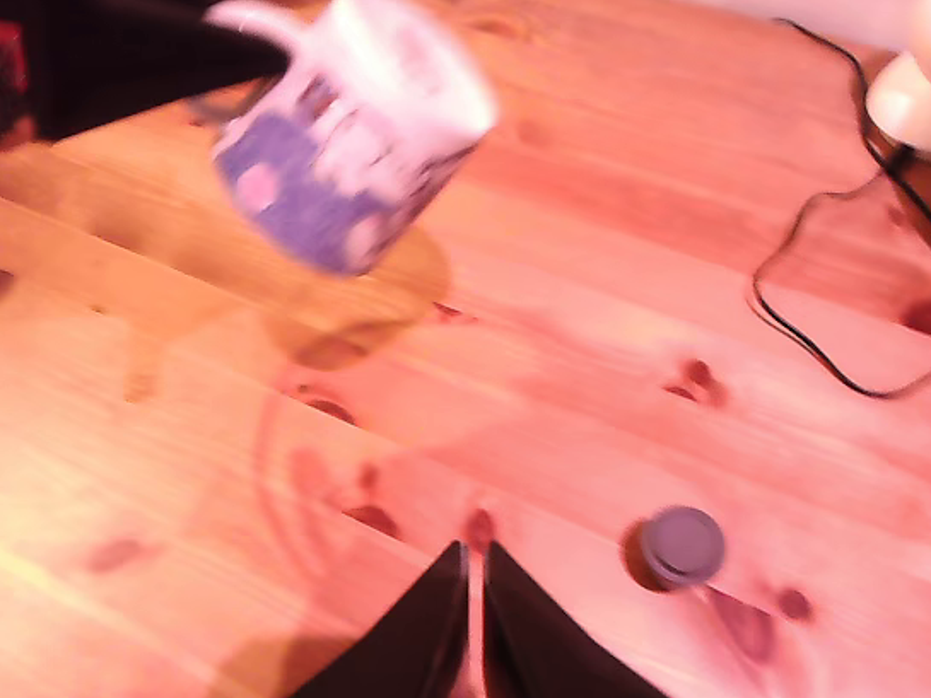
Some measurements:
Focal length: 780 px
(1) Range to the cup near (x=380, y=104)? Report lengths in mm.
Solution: Around 270 millimetres
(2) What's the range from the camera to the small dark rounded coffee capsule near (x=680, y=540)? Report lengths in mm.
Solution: Around 343 millimetres
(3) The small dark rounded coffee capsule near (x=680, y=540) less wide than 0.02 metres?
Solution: Nope
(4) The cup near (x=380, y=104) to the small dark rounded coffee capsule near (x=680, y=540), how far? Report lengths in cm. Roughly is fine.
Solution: Around 22 centimetres
